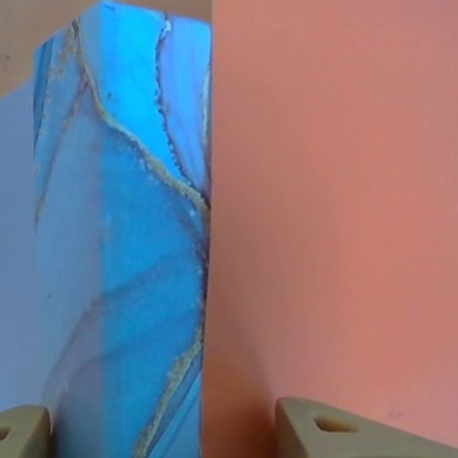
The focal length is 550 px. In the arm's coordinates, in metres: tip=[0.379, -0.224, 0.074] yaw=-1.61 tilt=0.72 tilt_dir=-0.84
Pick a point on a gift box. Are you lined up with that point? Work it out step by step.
Gift box: at (117, 301)
Spot straight below the gripper: (157, 426)
Error right in the image ≈ -0.016 m
Error up in the image ≈ 0.024 m
Image right, in the arm's axes = (cos(yaw), sin(yaw)) = (cos(-1.61), sin(-1.61)) = (-0.039, -0.999)
Image up, in the arm's axes = (-sin(yaw), cos(yaw)) = (0.999, -0.039)
Move = error right · image right + error up · image up = -0.016 · (-0.039, -0.999) + 0.024 · (0.999, -0.039) = (0.025, 0.015) m
Goal = tip + move = (0.379, -0.224) + (0.025, 0.015) = (0.404, -0.209) m
Length of the move = √(0.025² + 0.015²) = 0.029 m
Lined up (within 0.02 m)? 0.029 ≥ 0.02, so no
